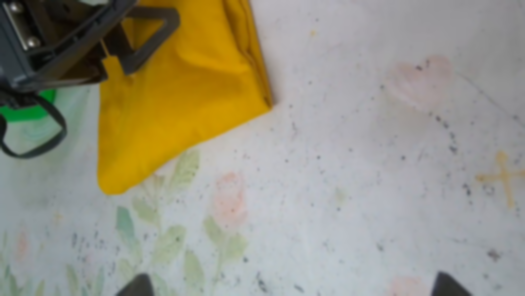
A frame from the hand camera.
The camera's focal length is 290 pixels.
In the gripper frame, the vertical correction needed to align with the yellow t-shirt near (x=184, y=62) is 0.9 centimeters up.
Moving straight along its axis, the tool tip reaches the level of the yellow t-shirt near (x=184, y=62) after 20.9 centimeters.
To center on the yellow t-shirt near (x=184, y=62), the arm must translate left.
